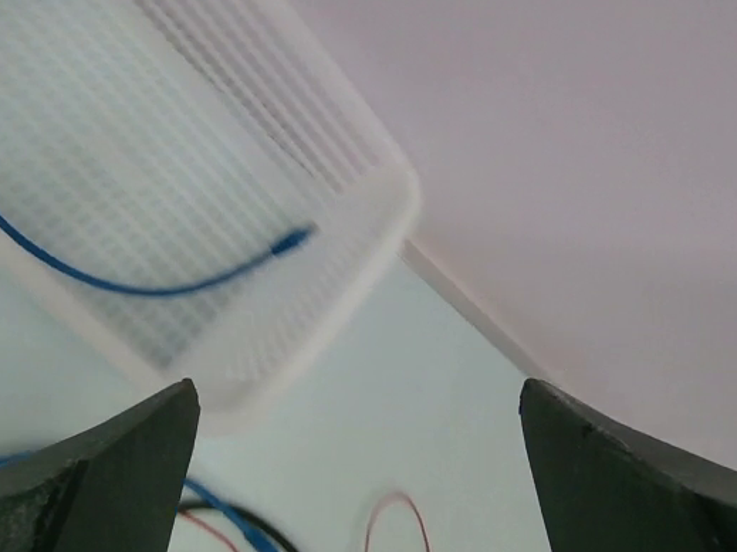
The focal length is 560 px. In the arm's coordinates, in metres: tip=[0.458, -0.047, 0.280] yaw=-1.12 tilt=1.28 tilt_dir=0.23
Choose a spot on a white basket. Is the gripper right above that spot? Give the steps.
White basket: at (152, 129)
Where the gripper would land: (119, 464)
Offset right in the picture ≈ -0.012 m, after correcting for the viewing angle (in raw pixels, the point is right of the landing spot)
Offset up in the picture ≈ 0.240 m
Picture right, in the arm's axes = (cos(yaw), sin(yaw)) = (cos(-1.12), sin(-1.12)) = (0.436, -0.900)
Picture up, in the arm's axes = (-sin(yaw), cos(yaw)) = (0.900, 0.436)
Move = offset right * picture right + offset up * picture up = -0.012 * (0.436, -0.900) + 0.240 * (0.900, 0.436) = (0.211, 0.115) m
New position = tip + move = (0.458, -0.047) + (0.211, 0.115) = (0.669, 0.068) m
Length of the move = sqrt(0.211^2 + 0.115^2) = 0.240 m
Lined up (within 0.02 m)? 0.240 >= 0.02, so no
